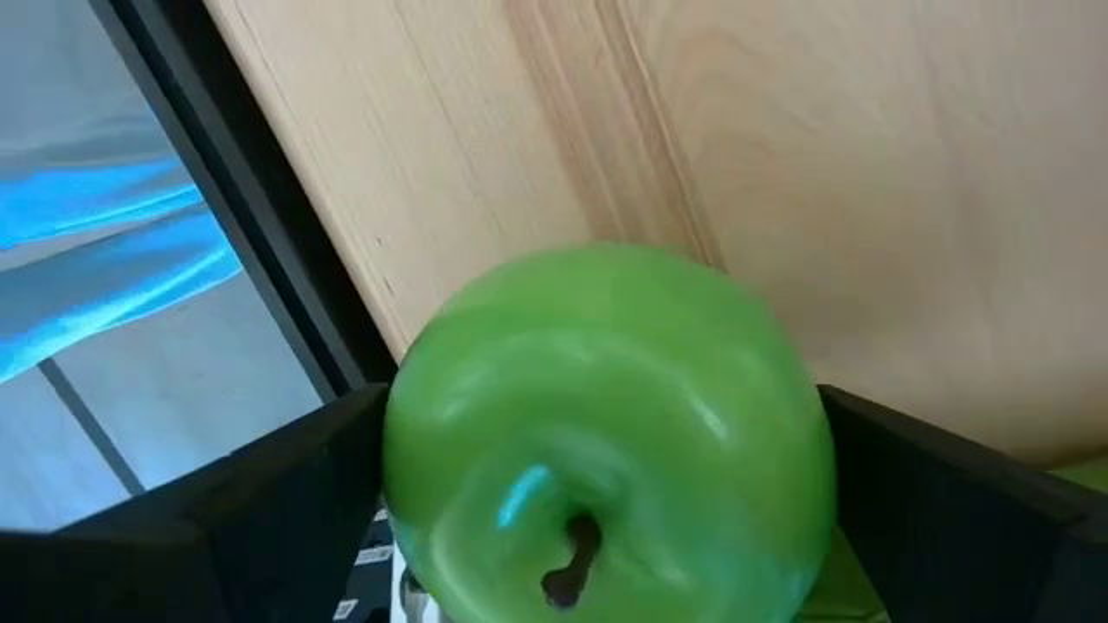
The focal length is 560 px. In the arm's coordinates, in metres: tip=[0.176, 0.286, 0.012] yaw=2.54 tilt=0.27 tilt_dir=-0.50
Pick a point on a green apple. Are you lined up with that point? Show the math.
Green apple: pixel (598, 435)
Going straight down, the gripper lands at: (604, 403)
Error right in the picture ~ 0.004 m
Error up in the picture ~ 0.015 m (measured parallel to the ground, though from here the point appears below the landing spot)
Picture right, in the arm's axes = (cos(yaw), sin(yaw)) = (cos(2.54), sin(2.54)) = (-0.824, 0.566)
Picture up, in the arm's axes = (-sin(yaw), cos(yaw)) = (-0.566, -0.824)
Move = error right * picture right + error up * picture up = 0.004 * (-0.824, 0.566) + 0.015 * (-0.566, -0.824) = (-0.012, -0.010) m
Goal = tip + move = (0.176, 0.286) + (-0.012, -0.010) = (0.164, 0.276) m
Length of the move = sqrt((-0.012)**2 + (-0.010)**2) = 0.016 m
Lined up (within 0.02 m)? 0.016 < 0.02, so yes
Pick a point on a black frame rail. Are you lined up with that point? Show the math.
Black frame rail: pixel (262, 227)
Going straight down, the gripper lands at: (604, 403)
Error right in the picture ~ -0.087 m
Error up in the picture ~ 0.026 m
Picture right, in the arm's axes = (cos(yaw), sin(yaw)) = (cos(2.54), sin(2.54)) = (-0.824, 0.566)
Picture up, in the arm's axes = (-sin(yaw), cos(yaw)) = (-0.566, -0.824)
Move = error right * picture right + error up * picture up = -0.087 * (-0.824, 0.566) + 0.026 * (-0.566, -0.824) = (0.057, -0.071) m
Goal = tip + move = (0.176, 0.286) + (0.057, -0.071) = (0.233, 0.215) m
Length of the move = sqrt(0.057**2 + (-0.071)**2) = 0.091 m
Lined up (within 0.02 m)? 0.091 >= 0.02, so no
